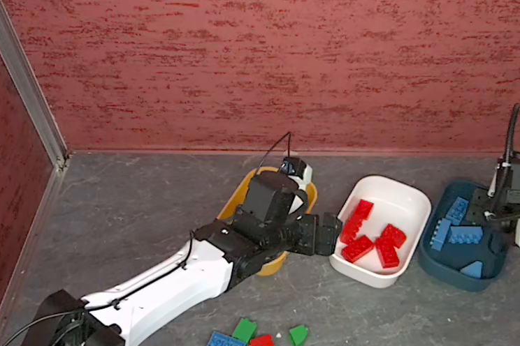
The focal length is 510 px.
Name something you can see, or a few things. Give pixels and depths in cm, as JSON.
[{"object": "red lego upright top", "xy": [392, 238], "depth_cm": 106.0}, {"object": "green lego small", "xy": [298, 336], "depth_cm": 91.6}, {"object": "blue lego", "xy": [442, 228], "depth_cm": 105.6}, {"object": "red lego", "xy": [356, 250], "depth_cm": 104.4}, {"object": "green lego pile", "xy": [244, 328], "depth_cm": 92.2}]
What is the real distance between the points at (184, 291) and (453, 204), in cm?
73.7
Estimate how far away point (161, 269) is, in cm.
56.3
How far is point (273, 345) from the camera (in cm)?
93.2
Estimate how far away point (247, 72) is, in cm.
108.2
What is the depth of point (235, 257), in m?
0.62
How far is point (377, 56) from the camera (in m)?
1.05
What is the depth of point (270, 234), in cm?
67.8
